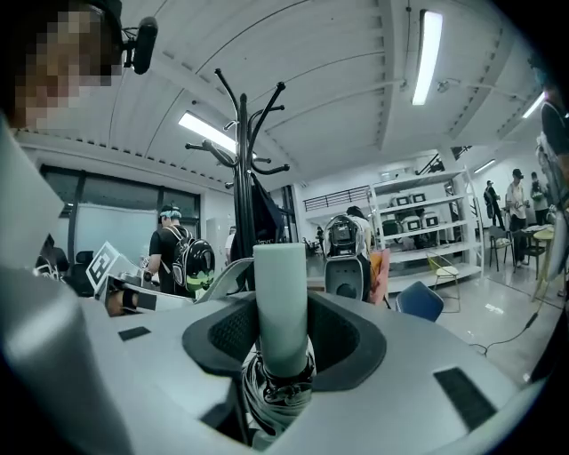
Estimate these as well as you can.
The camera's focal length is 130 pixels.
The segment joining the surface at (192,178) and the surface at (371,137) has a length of 3860 millimeters.
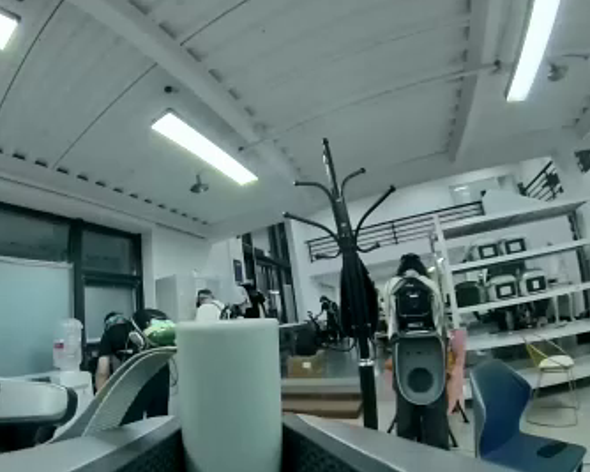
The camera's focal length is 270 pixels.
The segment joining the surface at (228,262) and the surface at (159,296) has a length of 2048 millimeters.
